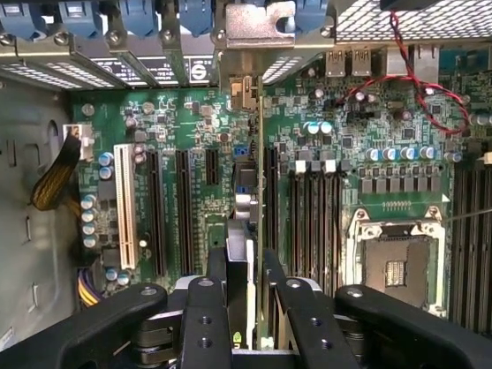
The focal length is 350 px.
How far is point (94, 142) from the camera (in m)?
0.244
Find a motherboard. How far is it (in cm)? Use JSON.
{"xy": [189, 128], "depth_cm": 24.6}
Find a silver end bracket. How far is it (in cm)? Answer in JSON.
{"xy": [256, 26], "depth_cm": 11.8}
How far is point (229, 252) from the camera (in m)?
0.135
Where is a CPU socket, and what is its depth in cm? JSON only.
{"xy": [396, 270], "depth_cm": 26.0}
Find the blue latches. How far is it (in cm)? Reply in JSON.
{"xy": [140, 14], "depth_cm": 11.9}
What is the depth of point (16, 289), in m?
0.178
